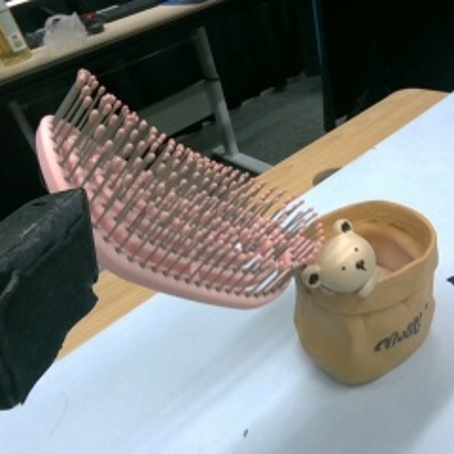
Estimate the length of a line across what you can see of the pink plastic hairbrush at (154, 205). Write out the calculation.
Real size ~ 10.8 cm
Opposite edges: (38, 134), (285, 285)
Size in the image = sqrt((285 - 38)**2 + (285 - 134)**2) = 289 px
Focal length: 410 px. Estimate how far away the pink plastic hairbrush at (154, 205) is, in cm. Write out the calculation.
Depth = focal length * real size / size in the image = 410 * 10.8 / 289 = 15.3 cm
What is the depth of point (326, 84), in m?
1.421
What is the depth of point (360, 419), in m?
0.225
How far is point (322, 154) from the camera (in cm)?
50.5
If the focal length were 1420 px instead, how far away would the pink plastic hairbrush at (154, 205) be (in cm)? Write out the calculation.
Depth = focal length * real size / size in the image = 1420 * 10.8 / 289 = 53.1 cm
